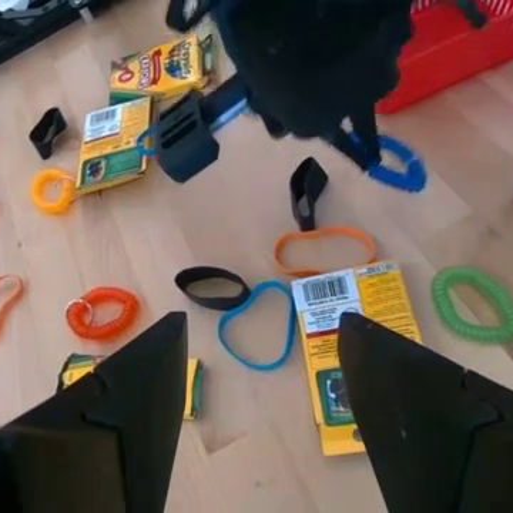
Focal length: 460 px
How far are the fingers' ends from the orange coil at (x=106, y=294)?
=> 277 millimetres
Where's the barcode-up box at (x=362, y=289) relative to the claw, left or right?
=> right
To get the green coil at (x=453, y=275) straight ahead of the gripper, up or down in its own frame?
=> down
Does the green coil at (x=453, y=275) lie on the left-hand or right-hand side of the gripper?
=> right
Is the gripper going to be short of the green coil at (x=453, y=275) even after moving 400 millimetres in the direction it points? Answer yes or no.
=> no
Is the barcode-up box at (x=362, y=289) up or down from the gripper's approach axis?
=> down
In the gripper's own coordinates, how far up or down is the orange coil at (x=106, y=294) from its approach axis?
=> 102 millimetres down
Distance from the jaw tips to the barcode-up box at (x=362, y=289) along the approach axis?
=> 178 millimetres
